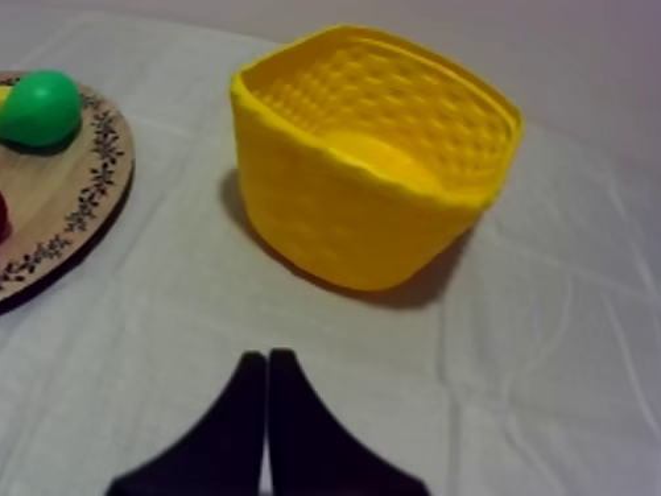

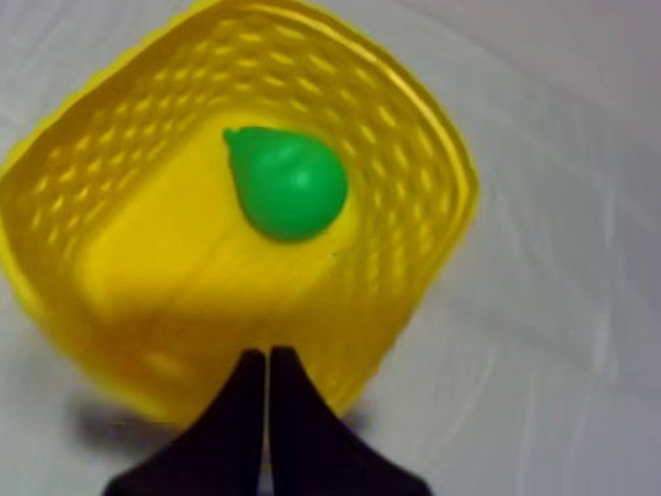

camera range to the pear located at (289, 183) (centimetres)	27.6
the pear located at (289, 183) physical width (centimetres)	6.4
